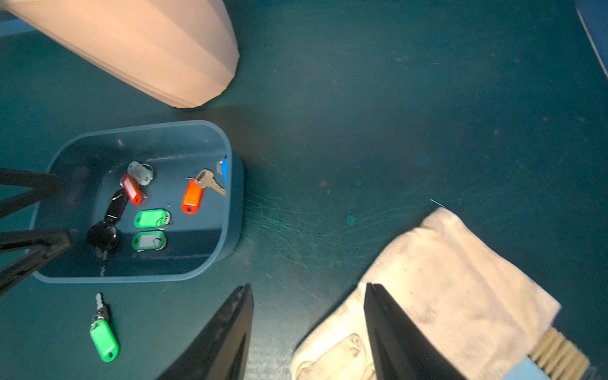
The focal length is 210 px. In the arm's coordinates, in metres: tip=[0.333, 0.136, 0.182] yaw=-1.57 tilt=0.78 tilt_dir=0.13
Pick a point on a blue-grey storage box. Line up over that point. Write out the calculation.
Blue-grey storage box: pixel (184, 147)
Spot straight below the gripper: (325, 275)
Offset right in the picture ≈ -0.193 m
Offset up in the picture ≈ 0.156 m
Picture right, in the arm's axes = (cos(yaw), sin(yaw)) = (cos(-1.57), sin(-1.57)) = (0.001, -1.000)
Picture up, in the arm's axes = (-sin(yaw), cos(yaw)) = (1.000, 0.001)
Move = offset right * picture right + offset up * picture up = -0.193 * (0.001, -1.000) + 0.156 * (1.000, 0.001) = (0.156, 0.193) m
Target = tip + move = (0.333, 0.136) + (0.156, 0.193) = (0.489, 0.329) m
Length of the move = sqrt(0.156^2 + 0.193^2) = 0.248 m
Lined up already (within 0.02 m)? 0.248 >= 0.02, so no
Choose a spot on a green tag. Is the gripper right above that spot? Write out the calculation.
Green tag: pixel (102, 335)
Spot straight below the gripper: (325, 275)
Offset right in the picture ≈ -0.278 m
Offset up in the picture ≈ -0.071 m
Picture right, in the arm's axes = (cos(yaw), sin(yaw)) = (cos(-1.57), sin(-1.57)) = (0.001, -1.000)
Picture up, in the arm's axes = (-sin(yaw), cos(yaw)) = (1.000, 0.001)
Move = offset right * picture right + offset up * picture up = -0.278 * (0.001, -1.000) + (-0.071) * (1.000, 0.001) = (-0.071, 0.278) m
Target = tip + move = (0.333, 0.136) + (-0.071, 0.278) = (0.262, 0.414) m
Length of the move = sqrt((-0.071)^2 + 0.278^2) = 0.287 m
Lined up (within 0.02 m)? 0.287 >= 0.02, so no
